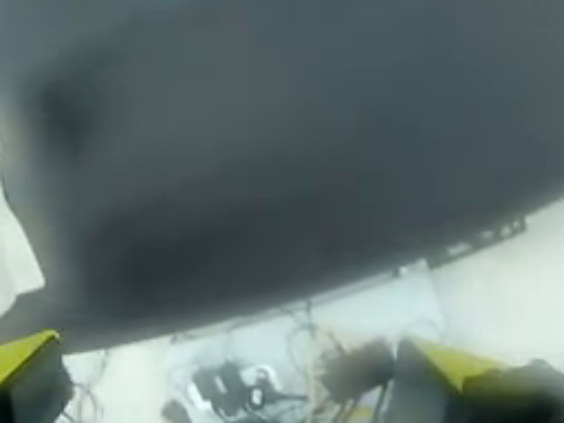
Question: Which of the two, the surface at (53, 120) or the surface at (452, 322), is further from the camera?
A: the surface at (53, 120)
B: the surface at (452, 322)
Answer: B

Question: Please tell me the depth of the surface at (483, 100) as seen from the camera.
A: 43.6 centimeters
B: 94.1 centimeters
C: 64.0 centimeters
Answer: A

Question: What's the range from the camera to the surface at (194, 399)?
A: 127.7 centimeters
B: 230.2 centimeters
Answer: A

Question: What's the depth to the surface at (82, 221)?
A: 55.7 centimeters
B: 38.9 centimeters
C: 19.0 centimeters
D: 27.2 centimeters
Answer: A

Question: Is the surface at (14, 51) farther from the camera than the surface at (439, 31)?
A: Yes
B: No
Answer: A

